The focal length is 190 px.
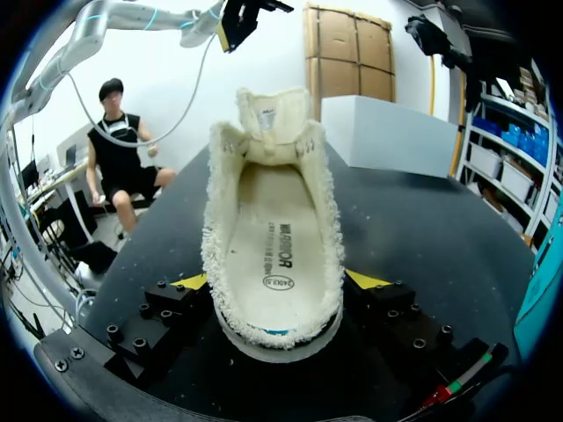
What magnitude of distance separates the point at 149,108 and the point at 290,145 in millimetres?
1796

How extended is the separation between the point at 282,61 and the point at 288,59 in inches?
2.21

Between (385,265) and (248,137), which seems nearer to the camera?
(385,265)

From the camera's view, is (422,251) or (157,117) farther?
(157,117)

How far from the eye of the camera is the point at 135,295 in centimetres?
10.5

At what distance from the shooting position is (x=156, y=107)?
1.217 metres

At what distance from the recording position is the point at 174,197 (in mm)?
246

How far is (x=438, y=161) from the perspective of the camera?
1.029ft

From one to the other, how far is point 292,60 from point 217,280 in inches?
63.78

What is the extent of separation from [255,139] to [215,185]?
9.5 centimetres

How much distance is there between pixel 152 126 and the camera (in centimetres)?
129.5

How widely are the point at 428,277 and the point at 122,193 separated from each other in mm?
1331

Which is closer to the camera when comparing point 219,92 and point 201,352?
point 201,352

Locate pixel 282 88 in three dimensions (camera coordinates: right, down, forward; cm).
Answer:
(1.3, -96.0, 126.8)

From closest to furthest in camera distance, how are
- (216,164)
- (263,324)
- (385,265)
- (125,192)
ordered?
1. (263,324)
2. (216,164)
3. (385,265)
4. (125,192)

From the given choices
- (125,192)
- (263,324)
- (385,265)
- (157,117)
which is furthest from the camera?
(157,117)

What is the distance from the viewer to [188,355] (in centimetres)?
7.6

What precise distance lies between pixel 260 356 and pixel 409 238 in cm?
18.1

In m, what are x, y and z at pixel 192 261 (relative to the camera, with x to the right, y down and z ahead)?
(-0.077, 0.046, 0.144)

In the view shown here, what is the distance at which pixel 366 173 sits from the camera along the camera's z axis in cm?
32.1

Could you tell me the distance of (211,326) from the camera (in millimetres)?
98

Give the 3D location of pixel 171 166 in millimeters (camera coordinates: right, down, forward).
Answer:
(-1041, -400, 1529)

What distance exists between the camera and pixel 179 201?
235mm
